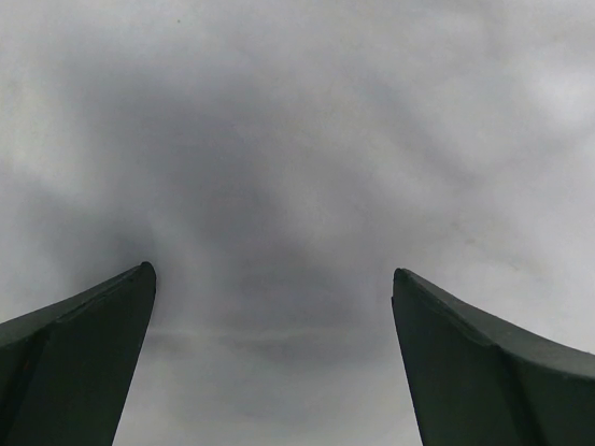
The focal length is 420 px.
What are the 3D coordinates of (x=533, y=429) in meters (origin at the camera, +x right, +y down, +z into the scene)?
(0.036, 0.031, 0.064)

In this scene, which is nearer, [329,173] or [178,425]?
[329,173]

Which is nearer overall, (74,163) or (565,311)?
(74,163)

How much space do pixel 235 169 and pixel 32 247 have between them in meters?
0.07

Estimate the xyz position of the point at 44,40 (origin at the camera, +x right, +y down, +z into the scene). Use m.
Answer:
(-0.073, -0.053, 0.119)

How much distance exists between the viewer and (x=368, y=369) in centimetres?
19.8

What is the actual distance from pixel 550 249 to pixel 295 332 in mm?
129

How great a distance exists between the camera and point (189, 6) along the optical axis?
0.416 feet

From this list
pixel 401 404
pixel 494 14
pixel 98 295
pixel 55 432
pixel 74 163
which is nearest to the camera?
pixel 55 432

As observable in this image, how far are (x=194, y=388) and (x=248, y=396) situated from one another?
0.080 ft

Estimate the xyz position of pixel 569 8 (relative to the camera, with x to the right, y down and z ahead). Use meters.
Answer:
(0.104, -0.082, 0.162)

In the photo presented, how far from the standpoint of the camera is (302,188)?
0.517ft

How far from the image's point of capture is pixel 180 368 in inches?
6.69

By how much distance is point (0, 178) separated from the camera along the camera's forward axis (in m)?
0.13

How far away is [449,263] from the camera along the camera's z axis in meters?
0.19

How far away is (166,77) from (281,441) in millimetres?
168

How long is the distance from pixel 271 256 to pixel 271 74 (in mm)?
67

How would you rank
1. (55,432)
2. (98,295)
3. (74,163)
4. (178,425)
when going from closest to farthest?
(55,432)
(98,295)
(74,163)
(178,425)

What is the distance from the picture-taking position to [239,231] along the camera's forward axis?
157 mm

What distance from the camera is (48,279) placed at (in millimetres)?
143

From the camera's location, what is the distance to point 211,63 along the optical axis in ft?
0.44

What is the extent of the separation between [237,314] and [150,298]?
3.6cm

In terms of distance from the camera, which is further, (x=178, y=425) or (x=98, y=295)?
(x=178, y=425)
